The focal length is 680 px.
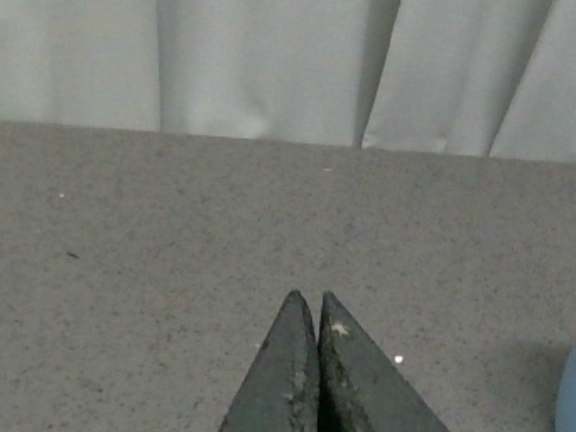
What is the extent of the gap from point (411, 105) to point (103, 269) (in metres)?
0.320

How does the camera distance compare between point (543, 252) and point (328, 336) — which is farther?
point (543, 252)

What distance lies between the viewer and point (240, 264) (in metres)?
0.510

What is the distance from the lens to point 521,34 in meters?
0.607

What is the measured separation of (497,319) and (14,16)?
476 mm

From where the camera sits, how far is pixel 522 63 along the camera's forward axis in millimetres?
623

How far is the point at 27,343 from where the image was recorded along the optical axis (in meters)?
0.429

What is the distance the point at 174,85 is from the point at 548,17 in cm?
33.7

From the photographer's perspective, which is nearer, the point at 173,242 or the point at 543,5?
the point at 173,242

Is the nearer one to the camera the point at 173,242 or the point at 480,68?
the point at 173,242

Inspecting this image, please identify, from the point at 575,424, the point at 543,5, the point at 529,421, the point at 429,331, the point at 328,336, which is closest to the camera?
the point at 328,336

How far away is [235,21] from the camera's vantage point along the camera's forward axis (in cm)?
59.1

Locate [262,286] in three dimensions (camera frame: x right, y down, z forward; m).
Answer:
(-0.019, 0.050, 0.494)

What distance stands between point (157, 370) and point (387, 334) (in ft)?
0.517

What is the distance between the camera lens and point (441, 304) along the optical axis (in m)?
0.500

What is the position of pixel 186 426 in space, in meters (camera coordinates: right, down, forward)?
(-0.060, 0.122, 0.396)

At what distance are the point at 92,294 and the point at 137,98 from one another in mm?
231

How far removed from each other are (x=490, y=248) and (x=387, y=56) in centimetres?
18.8

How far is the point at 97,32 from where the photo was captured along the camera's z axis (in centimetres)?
58.9

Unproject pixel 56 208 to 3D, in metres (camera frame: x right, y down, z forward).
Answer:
(-0.190, -0.006, 0.541)

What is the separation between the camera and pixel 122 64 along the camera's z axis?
60.8cm

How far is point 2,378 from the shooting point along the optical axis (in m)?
0.405

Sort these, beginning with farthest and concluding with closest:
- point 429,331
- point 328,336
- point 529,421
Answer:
point 429,331 > point 529,421 > point 328,336
